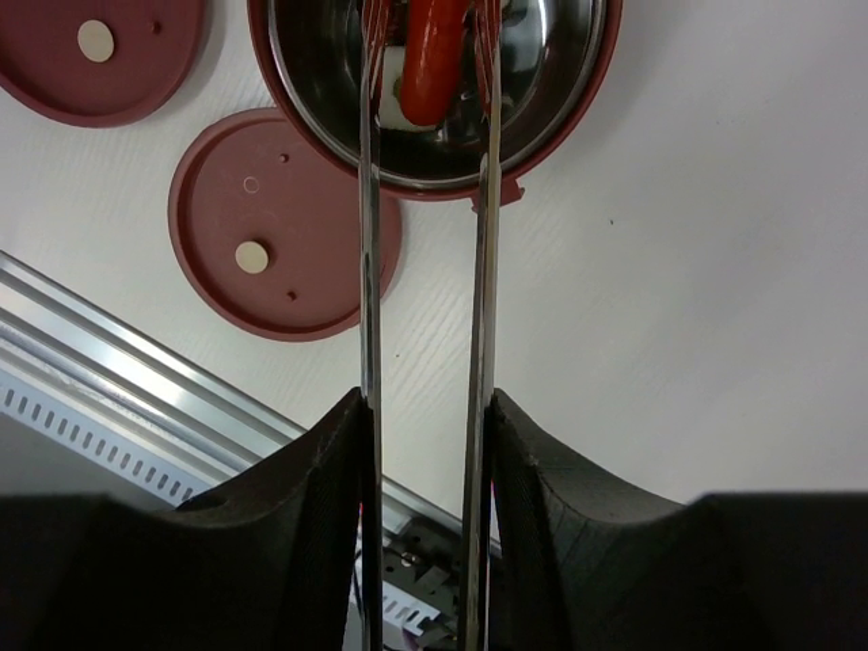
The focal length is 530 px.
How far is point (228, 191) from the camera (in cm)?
32.5
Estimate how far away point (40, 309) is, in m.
0.374
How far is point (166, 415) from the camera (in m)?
0.399
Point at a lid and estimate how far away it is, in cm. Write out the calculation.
Position in the image: (263, 216)
Opposite edges: (264, 109), (264, 335)
Span in the image = 335 - 109 = 226 px
Actual span ≈ 14.0 cm
Distance from the camera = focal length * actual span / span in the image = 530 * 14.0 / 226 = 32.8 cm
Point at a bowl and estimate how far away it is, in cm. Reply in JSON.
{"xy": [556, 41], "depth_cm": 24.2}
